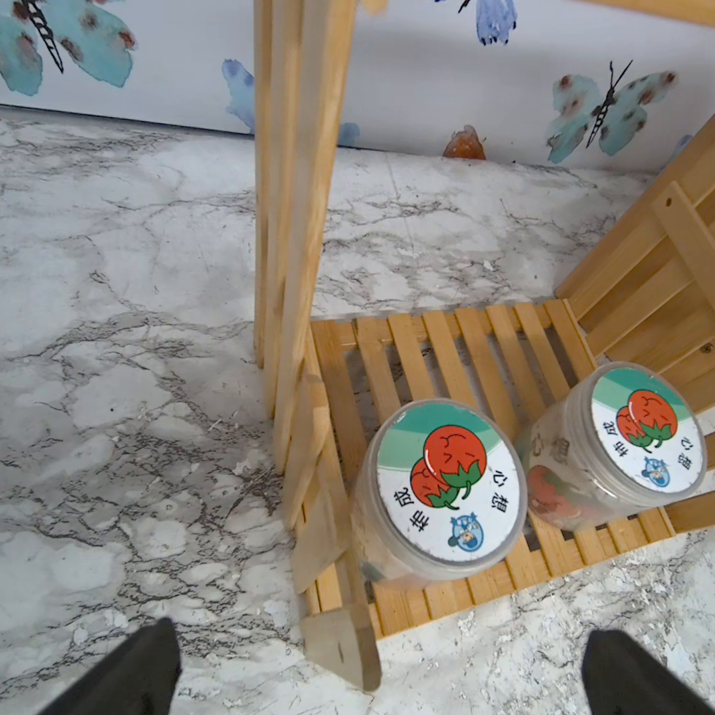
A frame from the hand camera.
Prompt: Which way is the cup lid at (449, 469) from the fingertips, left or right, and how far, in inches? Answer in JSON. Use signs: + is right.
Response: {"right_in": 1.4}

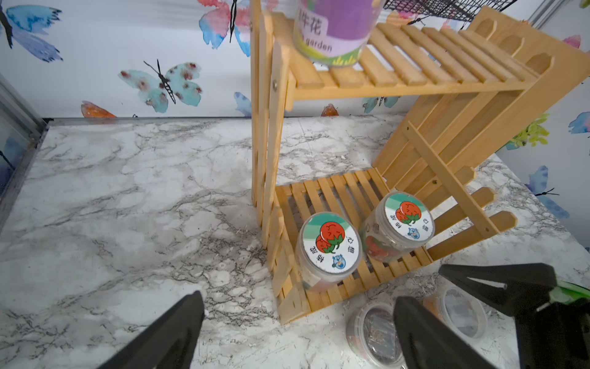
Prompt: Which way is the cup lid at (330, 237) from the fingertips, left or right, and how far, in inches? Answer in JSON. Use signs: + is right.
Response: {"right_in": 1.7}

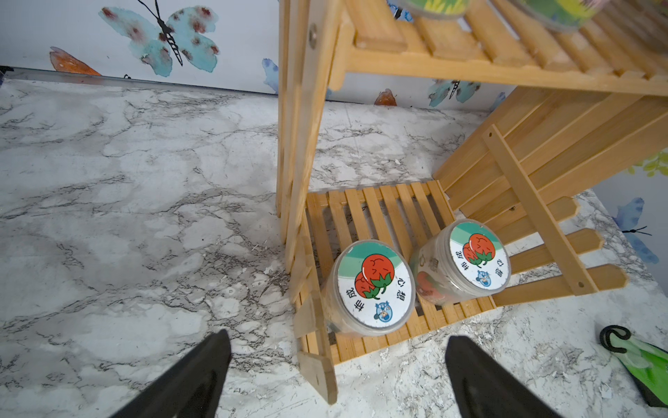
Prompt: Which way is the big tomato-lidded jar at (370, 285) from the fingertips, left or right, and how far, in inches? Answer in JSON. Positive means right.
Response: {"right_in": 1.2}

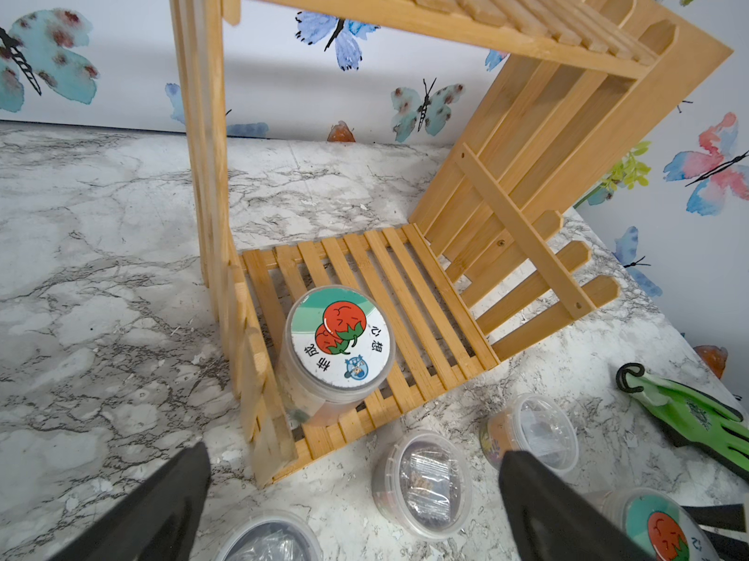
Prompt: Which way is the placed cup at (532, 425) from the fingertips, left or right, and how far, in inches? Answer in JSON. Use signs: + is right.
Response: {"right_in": 6.6}

